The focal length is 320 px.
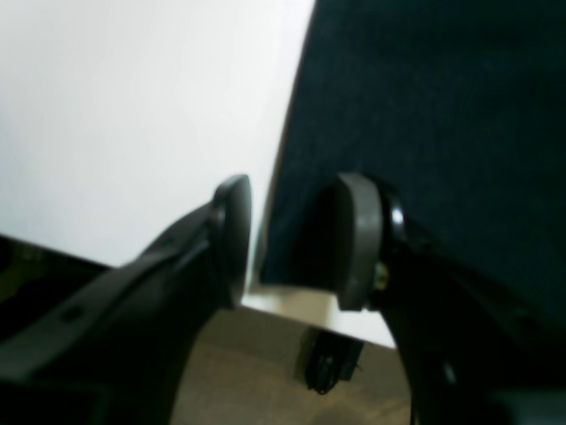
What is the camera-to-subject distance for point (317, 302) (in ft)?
0.38

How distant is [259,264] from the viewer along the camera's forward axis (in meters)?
0.11

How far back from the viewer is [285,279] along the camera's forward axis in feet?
0.38

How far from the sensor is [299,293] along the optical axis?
0.12 meters
